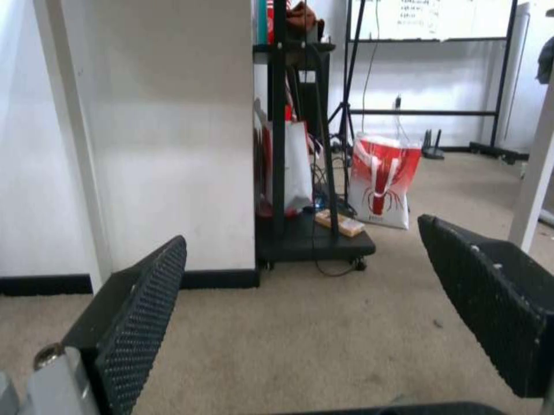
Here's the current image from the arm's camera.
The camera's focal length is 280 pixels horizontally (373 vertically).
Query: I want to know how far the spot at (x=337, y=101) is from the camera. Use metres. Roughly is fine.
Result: The spot at (x=337, y=101) sits about 2.68 metres away.
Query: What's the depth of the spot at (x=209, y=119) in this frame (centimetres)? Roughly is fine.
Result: Roughly 75 centimetres.
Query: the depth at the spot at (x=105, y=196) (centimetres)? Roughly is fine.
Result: 78 centimetres or so.
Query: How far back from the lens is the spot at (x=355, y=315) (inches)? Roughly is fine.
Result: It's 31 inches away.
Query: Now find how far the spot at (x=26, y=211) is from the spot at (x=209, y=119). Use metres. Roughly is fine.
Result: It's about 0.56 metres.
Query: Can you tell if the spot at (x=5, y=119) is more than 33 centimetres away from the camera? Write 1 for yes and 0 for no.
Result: 1
